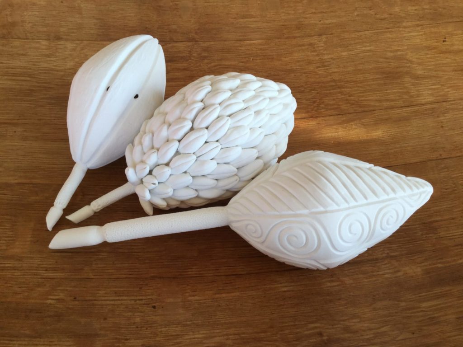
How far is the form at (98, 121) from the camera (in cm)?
48.0
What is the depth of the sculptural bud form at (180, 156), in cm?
45.1
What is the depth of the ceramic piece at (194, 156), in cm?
45.1
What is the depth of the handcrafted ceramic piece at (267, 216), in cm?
42.7
